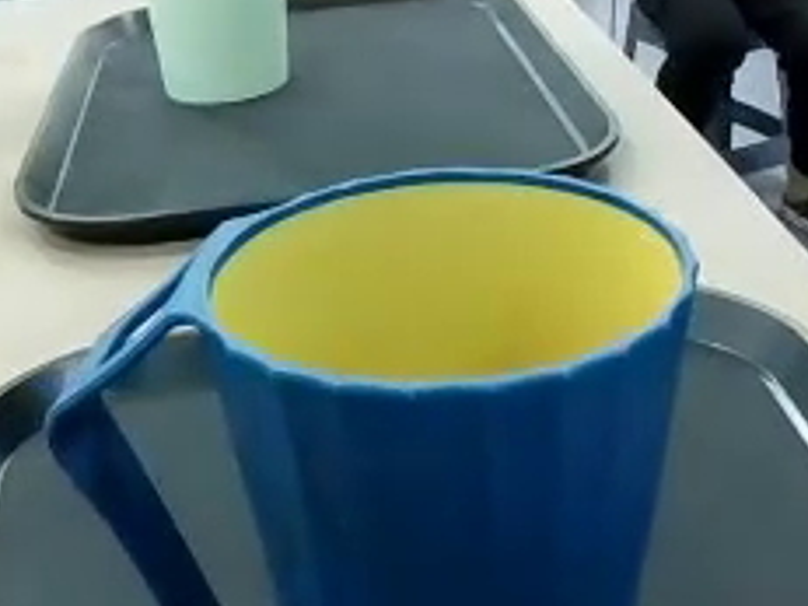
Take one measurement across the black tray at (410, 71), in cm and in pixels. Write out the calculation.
True span ≈ 26.9 cm
Opposite edges: (32, 143), (572, 69)
Span in pixels = √((572 - 32)² + (143 - 69)²) = 545 px
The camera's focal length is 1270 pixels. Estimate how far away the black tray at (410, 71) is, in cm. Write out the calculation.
Distance from the camera = focal length × true span / span in pixels = 1270 × 26.9 / 545 = 62.7 cm
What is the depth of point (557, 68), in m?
0.622
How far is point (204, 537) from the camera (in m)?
0.340
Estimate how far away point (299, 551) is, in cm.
19.7
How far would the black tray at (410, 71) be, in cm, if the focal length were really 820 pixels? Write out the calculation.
Distance from the camera = focal length × true span / span in pixels = 820 × 26.9 / 545 = 40.5 cm
